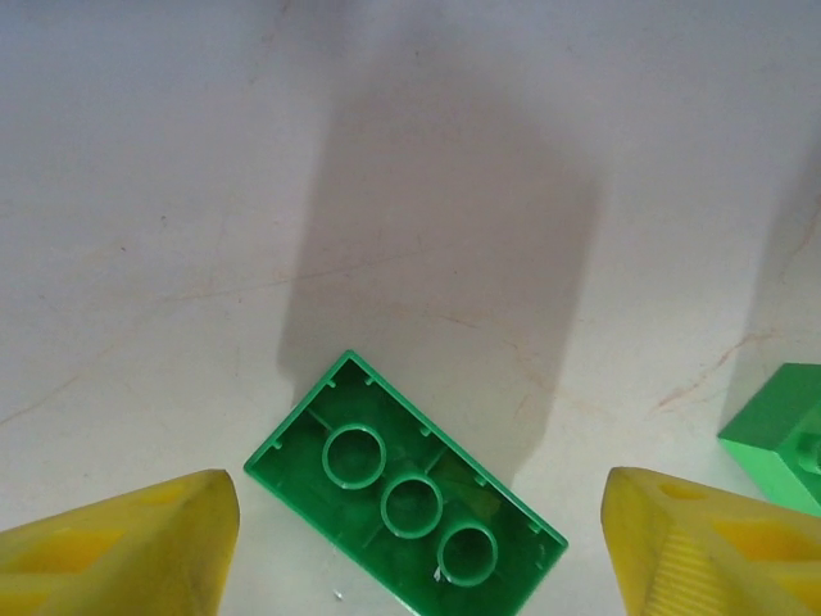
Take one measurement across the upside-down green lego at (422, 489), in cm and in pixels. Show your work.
Actual span ≈ 3.1 cm
Opposite edges: (358, 562), (459, 448)
Span in pixels = √((459 − 358)² + (562 − 448)²) = 152 px
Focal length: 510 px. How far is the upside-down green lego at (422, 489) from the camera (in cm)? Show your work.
Distance = focal length × actual span / span in pixels = 510 × 3.1 / 152 = 10.4 cm
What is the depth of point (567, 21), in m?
0.142
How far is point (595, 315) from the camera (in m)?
0.137
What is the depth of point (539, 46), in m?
0.140
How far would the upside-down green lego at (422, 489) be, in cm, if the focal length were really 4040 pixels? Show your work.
Distance = focal length × actual span / span in pixels = 4040 × 3.1 / 152 = 82.4 cm
